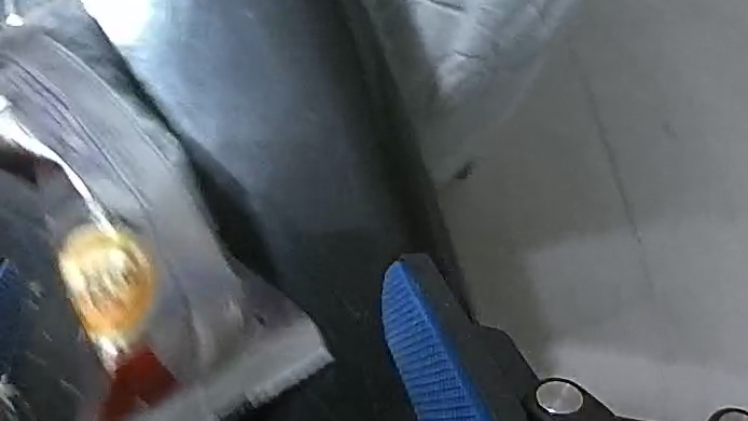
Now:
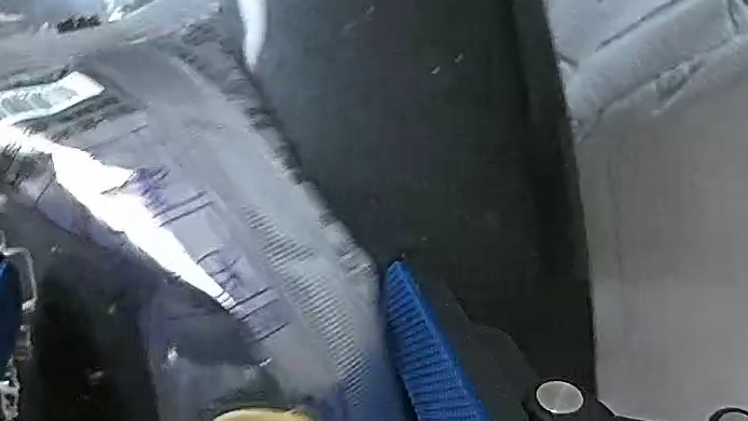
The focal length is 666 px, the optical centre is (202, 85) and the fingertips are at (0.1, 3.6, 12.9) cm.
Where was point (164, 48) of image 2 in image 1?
[38, 33]
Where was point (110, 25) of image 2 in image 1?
[9, 26]
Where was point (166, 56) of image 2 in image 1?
[38, 37]
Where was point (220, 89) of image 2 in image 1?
[84, 56]
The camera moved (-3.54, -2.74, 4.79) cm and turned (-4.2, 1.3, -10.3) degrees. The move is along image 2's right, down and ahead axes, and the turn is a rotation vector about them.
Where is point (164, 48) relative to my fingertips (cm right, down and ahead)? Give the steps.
Same point in image 1: (38, 33)
Lens distortion: small
With the camera's turn undone = (38, 33) rotated by (4.2, -1.3, 10.3) degrees = (37, -47)
Disparity in x = 37 - 164 = -127 px
Pixels from centre = 37 - 202 = -165 px
Depth = (focal length × move right - pixels from centre × move ahead) / disparity = (666 × (-3.54) - (-165) × 4.79) / (-127) = (-2357.64 - (-790.35)) / (-127) = -1567.29 / (-127) = 12.3 cm
Right of the camera = (x - centre x) × depth / focal length = (164 - 202) × 12.3 / 666 = -0.7 cm
Down from the camera = (y - centre y) × depth / focal length = (48 - 85) × 12.3 / 666 = -0.7 cm
From the fingertips = (right, down, depth) - fingertips = (-0.7, -0.7, 12.3) - (0.1, 3.6, 12.9) = (-0.8, -4.3, -0.6) cm
Is that point where the fingertips would close? no
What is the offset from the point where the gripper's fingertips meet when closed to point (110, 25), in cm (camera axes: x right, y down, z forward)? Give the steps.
Same point in image 1: (9, 26)
Lens distortion: too large to triangulate
Estimated depth ≈ 13.2 cm
Right of the camera = (x - centre x) × depth / focal length = (110 - 202) × 13.2 / 666 = -1.8 cm
Down from the camera = (y - centre y) × depth / focal length = (25 - 85) × 13.2 / 666 = -1.2 cm
From the fingertips = (right, down, depth) - fingertips = (-1.8, -1.2, 13.2) - (0.1, 3.6, 12.9) = (-1.9, -4.8, 0.3) cm
Is that point where the fingertips would close? no
